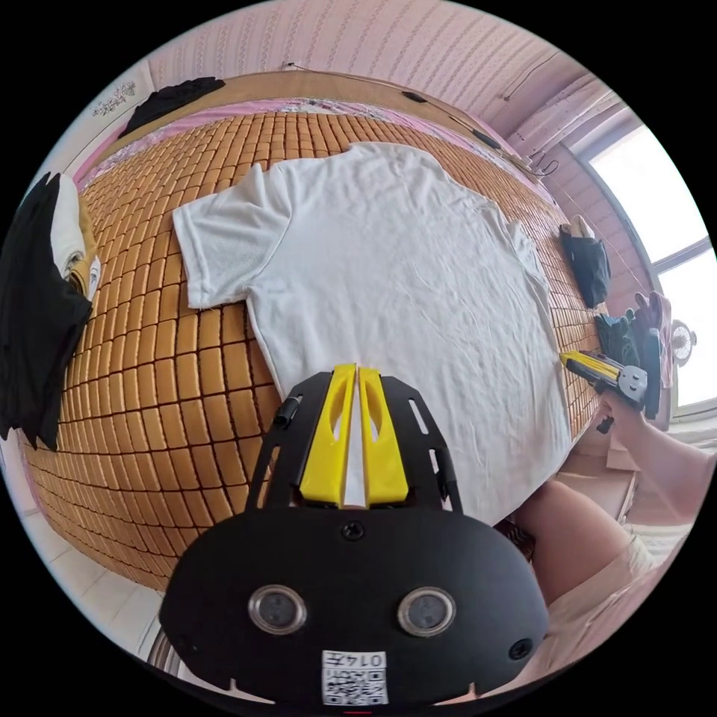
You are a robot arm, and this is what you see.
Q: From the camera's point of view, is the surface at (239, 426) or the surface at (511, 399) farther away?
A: the surface at (511, 399)
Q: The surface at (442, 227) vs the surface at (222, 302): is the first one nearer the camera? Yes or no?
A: no
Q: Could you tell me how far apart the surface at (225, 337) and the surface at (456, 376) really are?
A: approximately 23.2cm
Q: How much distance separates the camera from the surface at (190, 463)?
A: approximately 13.4cm
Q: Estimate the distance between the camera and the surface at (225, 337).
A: approximately 16.0cm
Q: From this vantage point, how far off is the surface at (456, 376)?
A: approximately 21.7cm
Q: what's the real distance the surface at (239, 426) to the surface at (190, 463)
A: approximately 6.1cm
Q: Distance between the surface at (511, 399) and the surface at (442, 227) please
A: approximately 26.3cm
